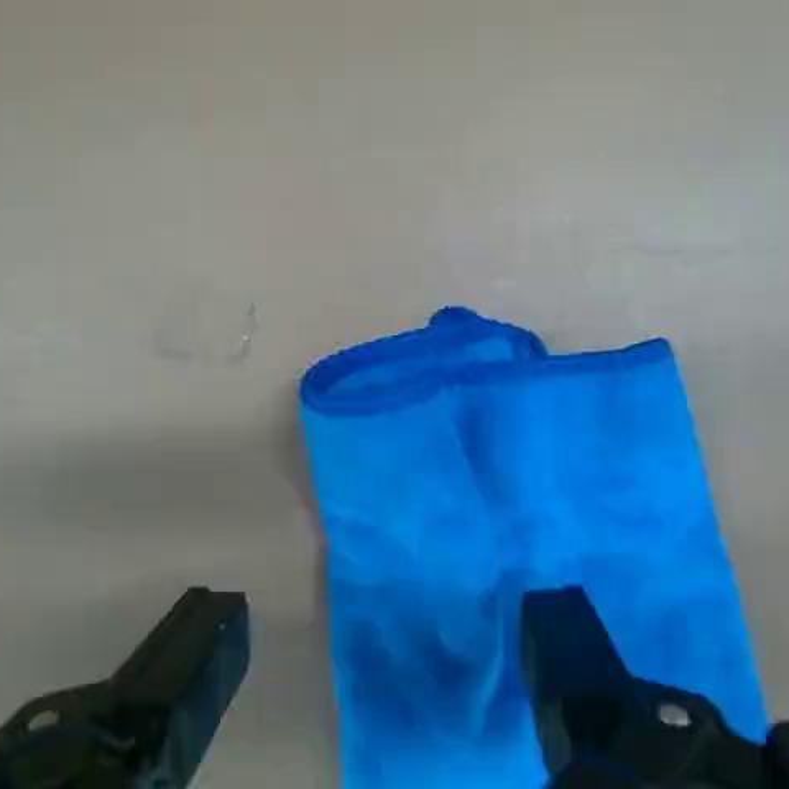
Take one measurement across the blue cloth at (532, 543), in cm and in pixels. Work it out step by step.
Physical size ~ 11.6 cm
Opposite edges: (327, 566), (718, 523)
Size in pixels = sqrt((718 - 327)**2 + (566 - 523)**2) = 393 px
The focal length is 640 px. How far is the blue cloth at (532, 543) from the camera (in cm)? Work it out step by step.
Depth = focal length * physical size / size in pixels = 640 * 11.6 / 393 = 18.9 cm
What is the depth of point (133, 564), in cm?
20.1
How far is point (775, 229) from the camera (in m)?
0.201
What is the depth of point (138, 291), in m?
0.197
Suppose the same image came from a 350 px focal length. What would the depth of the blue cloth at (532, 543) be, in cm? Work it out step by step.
Depth = focal length * physical size / size in pixels = 350 * 11.6 / 393 = 10.3 cm
